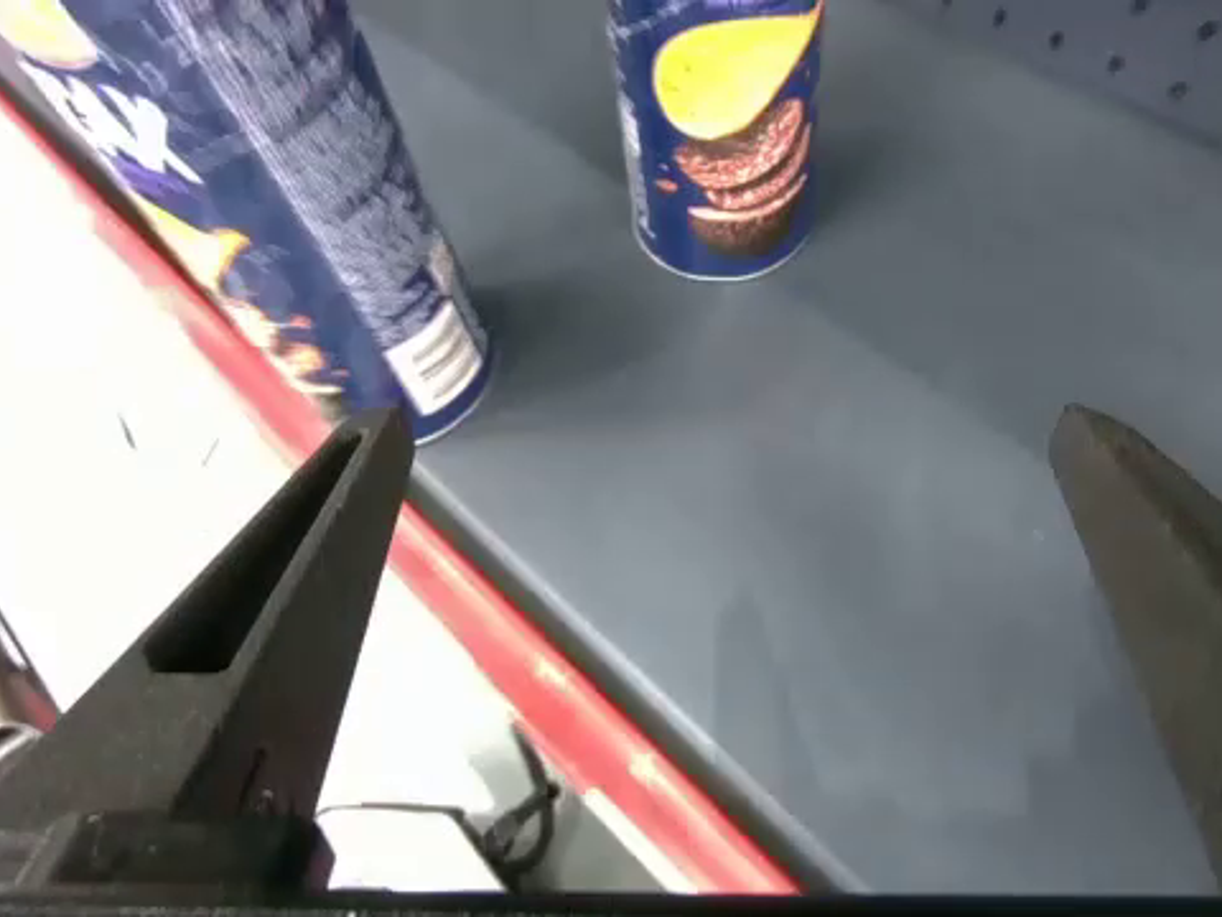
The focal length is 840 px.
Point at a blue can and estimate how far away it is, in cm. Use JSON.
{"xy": [217, 92], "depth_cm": 14.4}
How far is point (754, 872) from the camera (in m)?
0.195
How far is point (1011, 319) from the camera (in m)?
0.266
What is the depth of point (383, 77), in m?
0.361
